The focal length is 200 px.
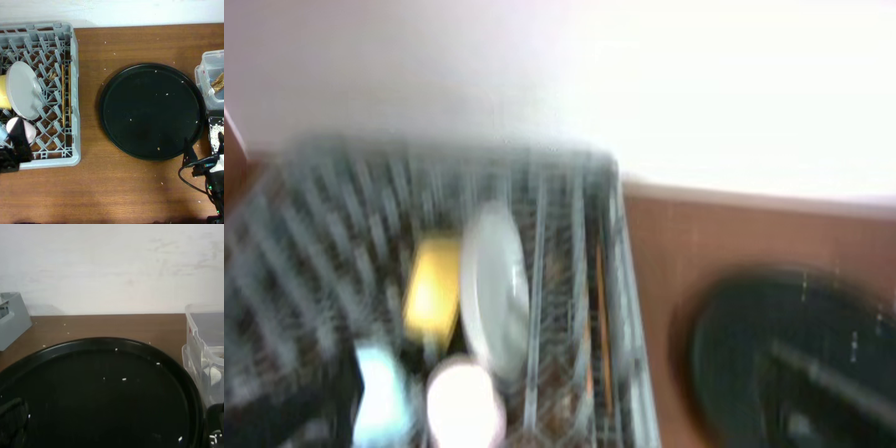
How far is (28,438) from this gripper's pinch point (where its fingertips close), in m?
0.251

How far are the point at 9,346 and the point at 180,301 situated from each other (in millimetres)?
491

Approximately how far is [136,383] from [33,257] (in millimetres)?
497

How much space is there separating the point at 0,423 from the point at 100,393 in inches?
10.83

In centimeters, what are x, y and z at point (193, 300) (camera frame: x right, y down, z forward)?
(24.3, -10.4, 58.4)

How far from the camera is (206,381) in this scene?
270 millimetres

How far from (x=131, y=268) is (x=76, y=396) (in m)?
0.391

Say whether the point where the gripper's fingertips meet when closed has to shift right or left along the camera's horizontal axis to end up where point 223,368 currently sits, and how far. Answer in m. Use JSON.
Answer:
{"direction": "right", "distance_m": 0.123}

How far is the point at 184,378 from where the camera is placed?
328 millimetres

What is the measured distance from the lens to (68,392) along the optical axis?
0.355 meters

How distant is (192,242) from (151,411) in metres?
0.444

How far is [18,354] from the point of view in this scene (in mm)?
491

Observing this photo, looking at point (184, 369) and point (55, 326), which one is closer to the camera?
point (184, 369)

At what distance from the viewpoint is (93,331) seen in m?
0.553

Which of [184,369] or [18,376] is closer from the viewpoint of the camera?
[184,369]

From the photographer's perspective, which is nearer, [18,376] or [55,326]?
[18,376]

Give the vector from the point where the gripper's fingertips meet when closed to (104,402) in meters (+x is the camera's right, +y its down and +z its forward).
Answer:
(-0.017, 0.072, 0.231)

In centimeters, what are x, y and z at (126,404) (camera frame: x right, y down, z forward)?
(2.3, 10.7, 31.6)

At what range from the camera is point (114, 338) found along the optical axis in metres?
0.465

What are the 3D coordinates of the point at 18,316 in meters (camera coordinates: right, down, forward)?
(-0.261, -0.055, 0.581)

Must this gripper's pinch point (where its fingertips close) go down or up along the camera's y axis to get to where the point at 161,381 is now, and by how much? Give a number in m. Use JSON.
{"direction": "down", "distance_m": 0.045}

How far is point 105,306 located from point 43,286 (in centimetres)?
20.8

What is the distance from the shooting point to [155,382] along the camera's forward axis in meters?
0.348

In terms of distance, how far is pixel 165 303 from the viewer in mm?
605

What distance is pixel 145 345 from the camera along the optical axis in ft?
1.380

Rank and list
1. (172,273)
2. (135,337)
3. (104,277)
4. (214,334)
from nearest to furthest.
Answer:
(214,334)
(135,337)
(172,273)
(104,277)

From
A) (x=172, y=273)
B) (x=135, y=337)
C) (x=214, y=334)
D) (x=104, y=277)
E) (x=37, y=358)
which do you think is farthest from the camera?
(x=104, y=277)
